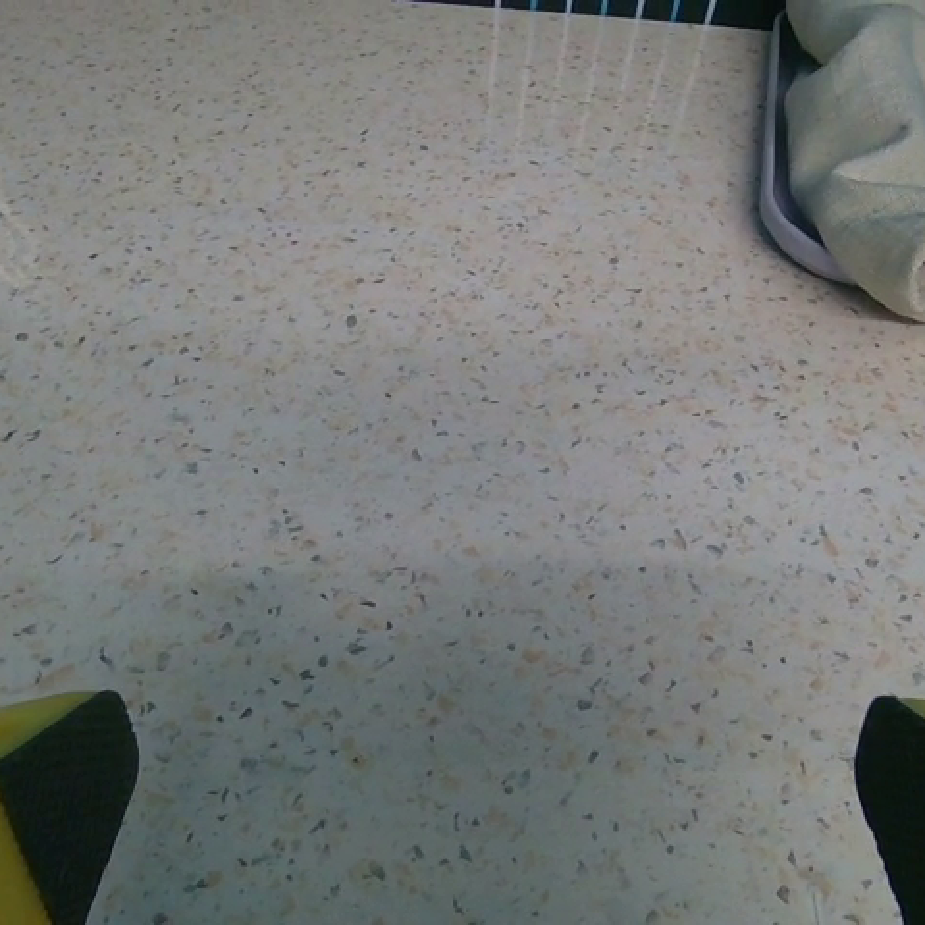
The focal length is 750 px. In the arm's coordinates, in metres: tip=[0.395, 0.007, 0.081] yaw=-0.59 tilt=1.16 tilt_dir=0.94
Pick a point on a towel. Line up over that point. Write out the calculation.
Towel: at (918, 184)
Where the gripper would land: (466, 859)
Gap right in the image ≈ 0.143 m
Gap up in the image ≈ 0.196 m
Image right, in the arm's axes = (cos(yaw), sin(yaw)) = (cos(-0.59), sin(-0.59)) = (0.831, -0.556)
Image up, in the arm's axes = (-sin(yaw), cos(yaw)) = (0.556, 0.831)
Move = gap right × image right + gap up × image up = 0.143 × (0.831, -0.556) + 0.196 × (0.556, 0.831) = (0.228, 0.083) m
Goal = tip + move = (0.395, 0.007) + (0.228, 0.083) = (0.623, 0.090) m
Distance to move = √(0.228² + 0.083²) = 0.243 m
Already lined up (within 0.02 m)? 0.243 ≥ 0.02, so no
